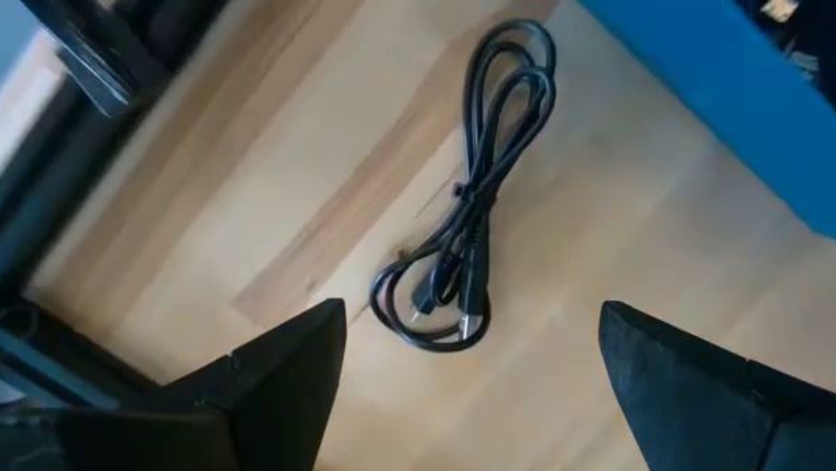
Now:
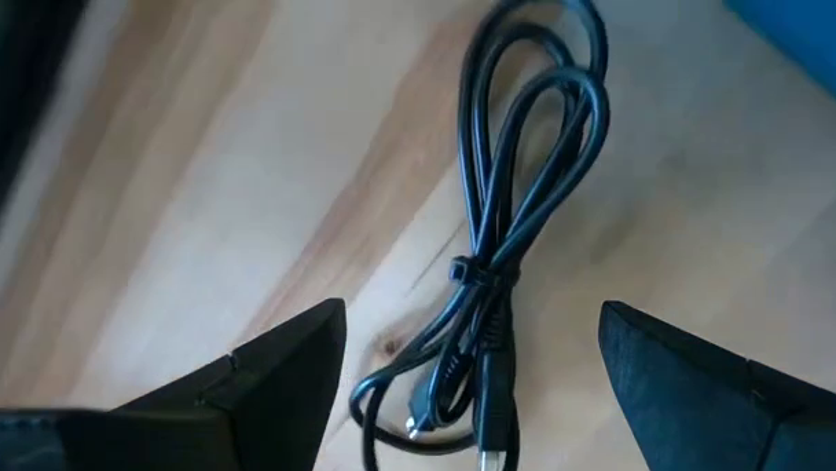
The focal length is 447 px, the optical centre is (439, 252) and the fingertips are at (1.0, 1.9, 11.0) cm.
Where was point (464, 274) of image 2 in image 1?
[461, 193]
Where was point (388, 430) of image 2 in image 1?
[398, 315]
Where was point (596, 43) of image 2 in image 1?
[549, 56]
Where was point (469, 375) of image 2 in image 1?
[459, 268]
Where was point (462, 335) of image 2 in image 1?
[456, 239]
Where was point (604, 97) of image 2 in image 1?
[553, 87]
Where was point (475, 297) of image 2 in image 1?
[466, 211]
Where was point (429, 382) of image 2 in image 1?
[430, 273]
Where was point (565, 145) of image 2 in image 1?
[529, 113]
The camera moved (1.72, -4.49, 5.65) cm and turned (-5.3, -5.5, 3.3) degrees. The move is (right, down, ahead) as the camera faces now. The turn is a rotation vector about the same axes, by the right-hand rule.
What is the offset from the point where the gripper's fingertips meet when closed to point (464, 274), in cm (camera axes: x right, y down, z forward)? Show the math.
In image 1: (461, 193)
Lens distortion: small
With the camera's turn undone = (461, 193) rotated by (5.3, 5.5, -3.3) degrees = (500, 147)
Shift in y = 147 − 274 = -127 px
Pixels from centre = 147 − 252 = -105 px
Depth = (focal length × move down − pixels from centre × move ahead) / shift = (447 × (-4.49) − (-105) × 5.65) / (-127) = (-2007.03 − (-593.25)) / (-127) = -1413.78 / (-127) = 11.1 cm
Right of the camera = (x − centre x) × depth / focal length = (464 − 439) × 11.1 / 447 = 0.6 cm
Down from the camera = (y − centre y) × depth / focal length = (274 − 252) × 11.1 / 447 = 0.5 cm
Offset = (right, down, depth) − fingertips = (0.6, 0.5, 11.1) − (1.0, 1.9, 11.0) = (-0.4, -1.4, 0.1) cm
Would the fingertips close on that exact spot? maybe
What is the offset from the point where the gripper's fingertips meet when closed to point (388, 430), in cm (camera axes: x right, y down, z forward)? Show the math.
In image 1: (398, 315)
Lens distortion: small
With the camera's turn undone = (398, 315) rotated by (5.3, 5.5, -3.3) degrees = (444, 274)
Shift in y = 274 − 430 = -156 px
Pixels from centre = 274 − 252 = 22 px
Depth = (focal length × move down − pixels from centre × move ahead) / shift = (447 × (-4.49) − 22 × 5.65) / (-156) = (-2007.03 − 124.3) / (-156) = -2131.33 / (-156) = 13.7 cm
Right of the camera = (x − centre x) × depth / focal length = (388 − 439) × 13.7 / 447 = -1.6 cm
Down from the camera = (y − centre y) × depth / focal length = (430 − 252) × 13.7 / 447 = 5.5 cm
Offset = (right, down, depth) − fingertips = (-1.6, 5.5, 13.7) − (1.0, 1.9, 11.0) = (-2.6, 3.6, 2.7) cm
Would the fingertips close on that exact spot? no
